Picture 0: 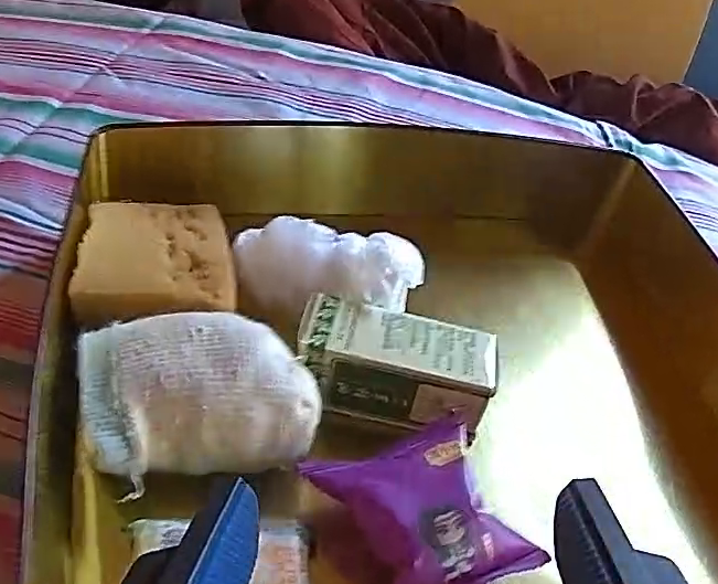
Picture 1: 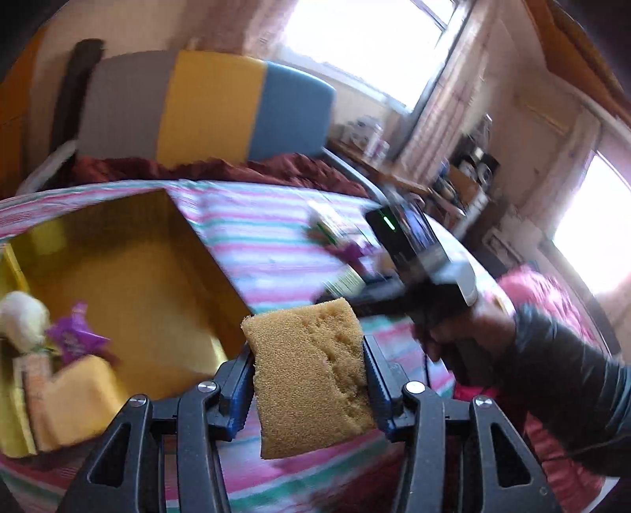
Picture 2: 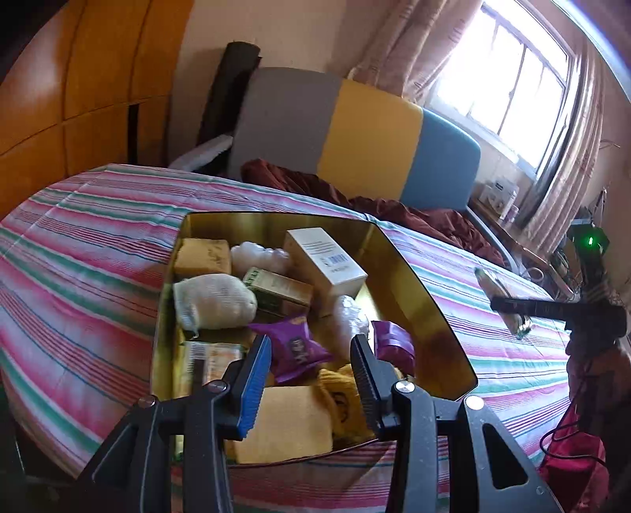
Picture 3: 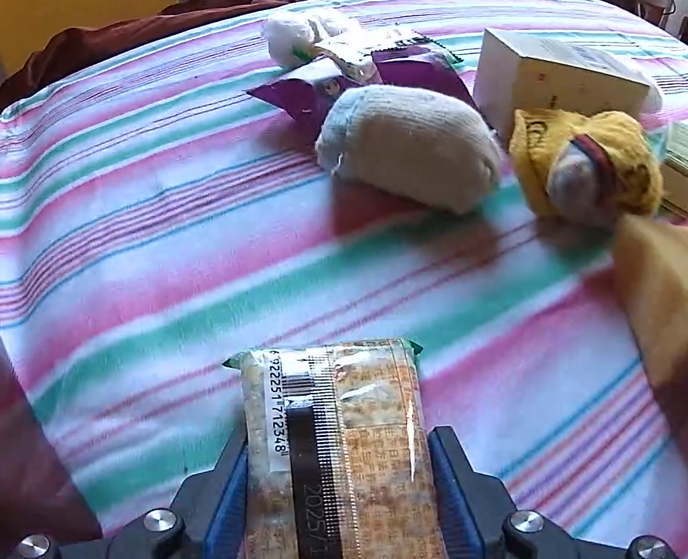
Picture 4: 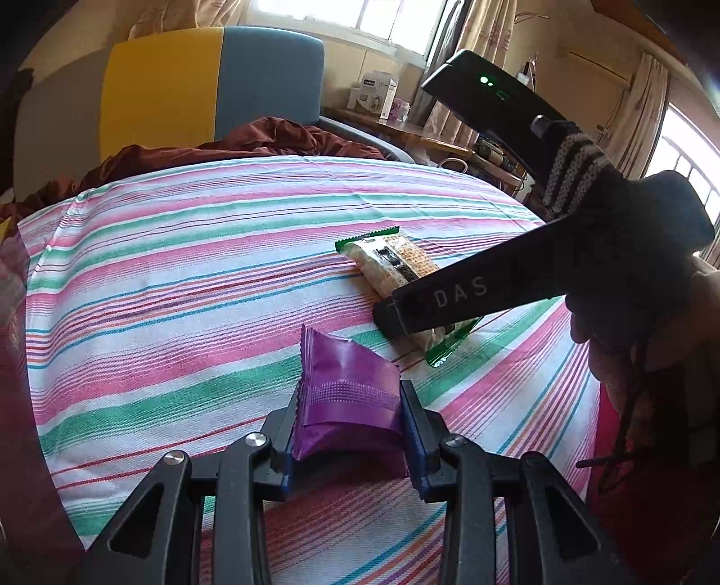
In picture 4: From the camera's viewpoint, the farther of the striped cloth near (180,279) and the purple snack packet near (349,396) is the striped cloth.
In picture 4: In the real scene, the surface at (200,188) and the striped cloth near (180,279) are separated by 6.2 in, point to point.
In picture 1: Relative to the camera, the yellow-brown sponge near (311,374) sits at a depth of 3.6 in.
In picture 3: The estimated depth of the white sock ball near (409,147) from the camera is 6.9 in.
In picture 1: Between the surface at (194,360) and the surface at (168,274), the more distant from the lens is the surface at (168,274).
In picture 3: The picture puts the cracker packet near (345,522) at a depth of 3.6 in.
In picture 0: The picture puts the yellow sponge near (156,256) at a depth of 9.7 in.
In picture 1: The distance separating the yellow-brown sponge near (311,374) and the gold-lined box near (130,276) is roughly 10.1 in.
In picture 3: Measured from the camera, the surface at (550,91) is 8.2 in away.
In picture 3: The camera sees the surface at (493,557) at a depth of 2.5 in.
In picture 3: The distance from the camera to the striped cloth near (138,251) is 7.0 in.
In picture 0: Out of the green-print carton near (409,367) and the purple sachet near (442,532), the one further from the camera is the green-print carton.
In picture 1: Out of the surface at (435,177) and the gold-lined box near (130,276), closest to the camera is the gold-lined box near (130,276).
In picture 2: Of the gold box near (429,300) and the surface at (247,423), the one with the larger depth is the gold box near (429,300).
